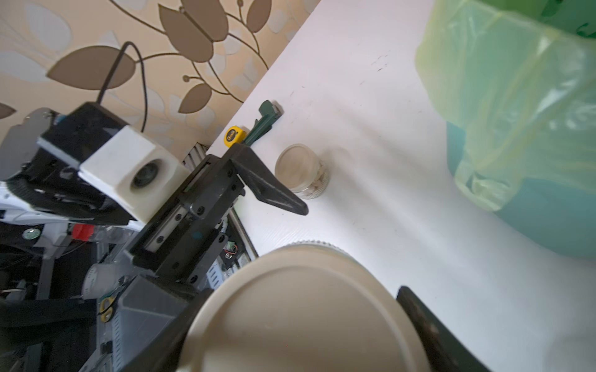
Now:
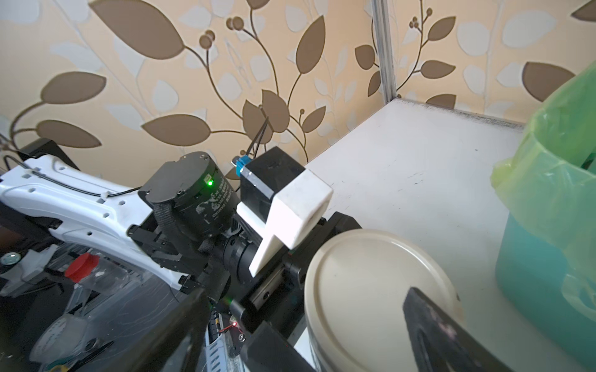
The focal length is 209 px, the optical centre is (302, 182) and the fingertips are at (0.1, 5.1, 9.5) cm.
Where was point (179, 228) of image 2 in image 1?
[57, 198]
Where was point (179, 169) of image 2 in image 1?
[23, 135]
